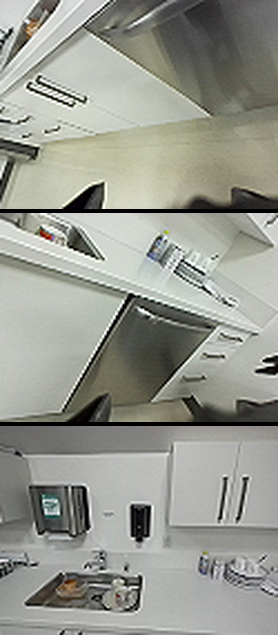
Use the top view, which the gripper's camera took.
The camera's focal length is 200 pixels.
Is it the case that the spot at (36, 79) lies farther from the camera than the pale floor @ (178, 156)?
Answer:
no
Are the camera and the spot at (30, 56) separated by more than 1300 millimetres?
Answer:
no
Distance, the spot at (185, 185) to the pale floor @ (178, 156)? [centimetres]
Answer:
roughly 15.7 centimetres
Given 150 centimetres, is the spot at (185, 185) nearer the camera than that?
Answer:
yes
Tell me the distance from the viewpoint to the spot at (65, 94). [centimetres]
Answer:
roughly 92.1 centimetres
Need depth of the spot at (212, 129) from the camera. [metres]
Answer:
roughly 1.044 metres
